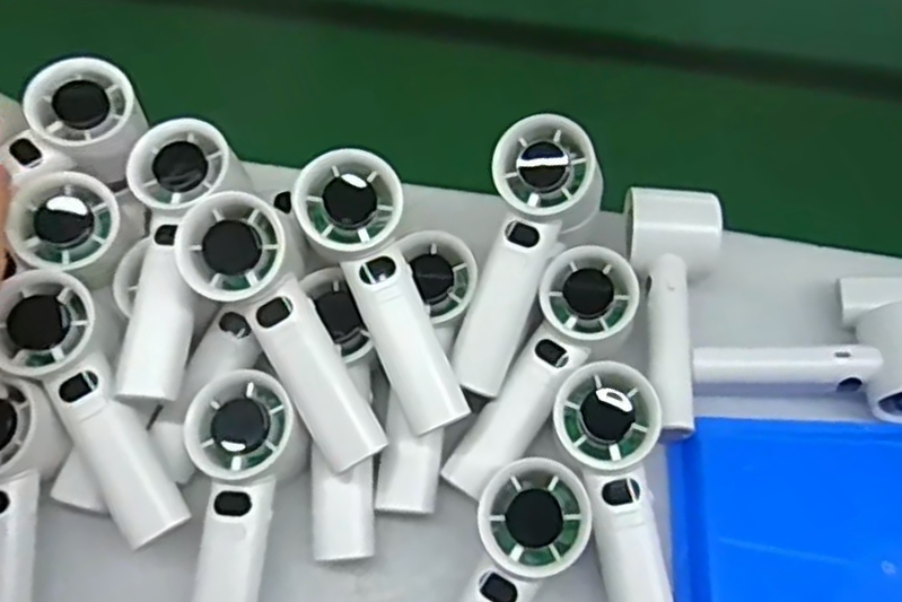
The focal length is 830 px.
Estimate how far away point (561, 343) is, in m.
0.46
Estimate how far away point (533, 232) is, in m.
0.47
